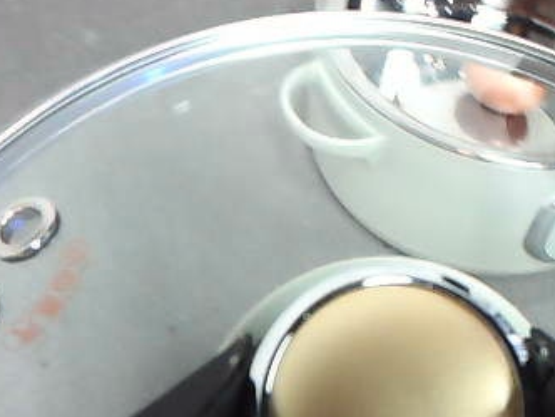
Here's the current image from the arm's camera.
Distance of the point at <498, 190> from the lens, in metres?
0.387 m
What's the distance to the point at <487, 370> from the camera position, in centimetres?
9.2 cm
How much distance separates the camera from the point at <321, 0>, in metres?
0.434 m
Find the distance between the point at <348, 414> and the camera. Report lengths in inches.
3.6 in
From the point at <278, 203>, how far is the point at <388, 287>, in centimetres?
42.2 cm
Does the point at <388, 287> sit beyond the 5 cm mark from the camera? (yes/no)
yes
